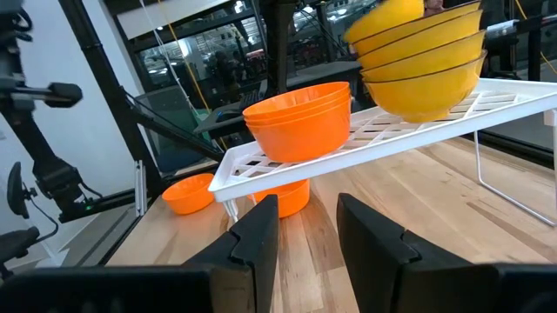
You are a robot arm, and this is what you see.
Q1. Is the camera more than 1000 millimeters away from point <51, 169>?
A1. Nope.

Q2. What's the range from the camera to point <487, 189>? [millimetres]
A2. 397

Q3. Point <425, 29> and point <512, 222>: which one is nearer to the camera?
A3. point <425, 29>

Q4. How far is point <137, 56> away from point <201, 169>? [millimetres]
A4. 2863

